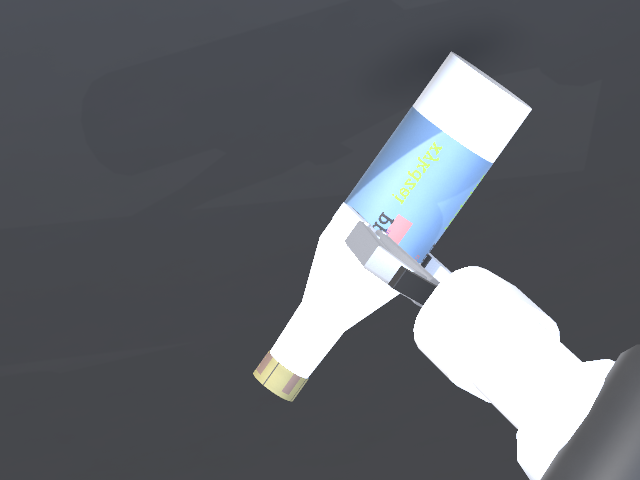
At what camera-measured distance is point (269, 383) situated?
1.401m

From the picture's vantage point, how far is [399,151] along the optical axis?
1372mm

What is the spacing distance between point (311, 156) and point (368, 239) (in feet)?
0.624

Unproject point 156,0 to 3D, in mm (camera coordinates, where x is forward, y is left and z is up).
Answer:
(1237, 88, 129)

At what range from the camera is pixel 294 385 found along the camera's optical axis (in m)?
1.403

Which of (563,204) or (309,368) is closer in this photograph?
(309,368)

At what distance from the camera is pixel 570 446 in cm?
115.7

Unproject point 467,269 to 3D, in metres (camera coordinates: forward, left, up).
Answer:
(1.293, -0.083, -0.017)

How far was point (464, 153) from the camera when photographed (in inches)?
53.66

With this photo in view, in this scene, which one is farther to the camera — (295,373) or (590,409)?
(295,373)

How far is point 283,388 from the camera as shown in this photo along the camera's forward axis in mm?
1401

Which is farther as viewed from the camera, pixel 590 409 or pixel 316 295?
pixel 316 295

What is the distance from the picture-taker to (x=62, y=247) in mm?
1516

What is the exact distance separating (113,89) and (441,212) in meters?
0.211

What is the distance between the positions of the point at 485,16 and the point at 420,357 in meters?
0.620

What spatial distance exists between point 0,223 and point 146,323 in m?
0.257

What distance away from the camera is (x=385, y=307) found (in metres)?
1.796
